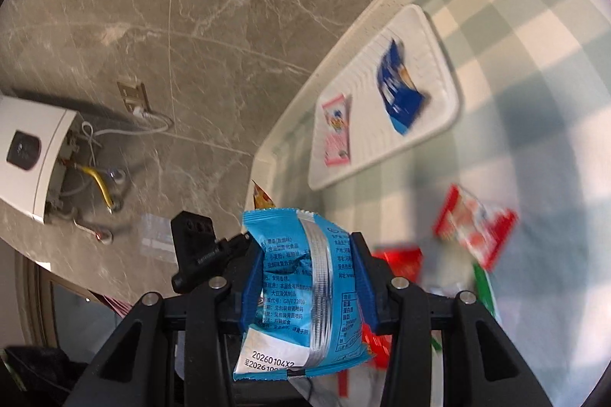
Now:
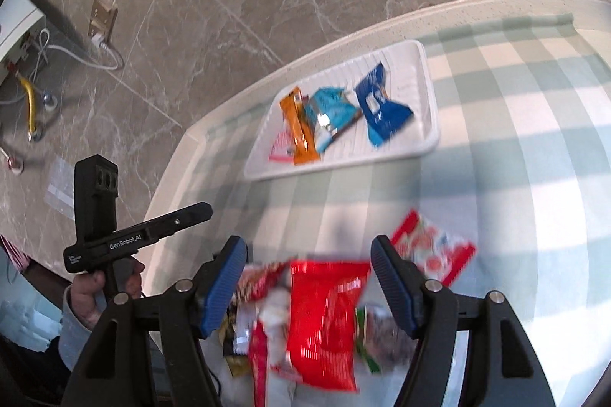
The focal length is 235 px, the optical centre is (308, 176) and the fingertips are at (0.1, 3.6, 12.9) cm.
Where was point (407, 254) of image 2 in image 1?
[453, 233]
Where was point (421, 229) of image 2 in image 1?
[462, 204]
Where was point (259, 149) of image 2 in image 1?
[316, 158]
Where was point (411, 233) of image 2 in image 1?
[453, 210]
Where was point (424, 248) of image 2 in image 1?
[465, 224]
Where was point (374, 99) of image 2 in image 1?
[388, 88]
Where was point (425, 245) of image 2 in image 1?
[466, 221]
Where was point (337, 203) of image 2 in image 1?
[390, 194]
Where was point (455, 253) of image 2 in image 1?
[496, 225]
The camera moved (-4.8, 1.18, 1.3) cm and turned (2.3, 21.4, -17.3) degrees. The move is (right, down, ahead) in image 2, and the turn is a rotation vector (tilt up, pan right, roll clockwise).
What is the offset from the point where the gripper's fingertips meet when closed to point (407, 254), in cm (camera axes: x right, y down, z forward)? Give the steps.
In image 1: (453, 233)
Lens distortion: too large to triangulate
Depth: about 16.9 cm
Right of the camera: about 8.0 cm
Down from the camera: about 6.3 cm
Offset = (right, down, depth) - fingertips = (8.0, 6.3, 16.9) - (0.1, 3.6, 12.9) = (7.9, 2.7, 4.0) cm
Would closing now pinch that exact spot? no
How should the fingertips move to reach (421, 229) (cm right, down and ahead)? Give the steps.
In image 1: (462, 204)
Lens distortion: too large to triangulate
Depth: about 17.2 cm
Right of the camera: about 9.3 cm
Down from the camera: about 4.4 cm
Offset = (right, down, depth) - fingertips = (9.3, 4.4, 17.2) - (0.1, 3.6, 12.9) = (9.2, 0.8, 4.3) cm
Would closing now pinch that exact spot? no
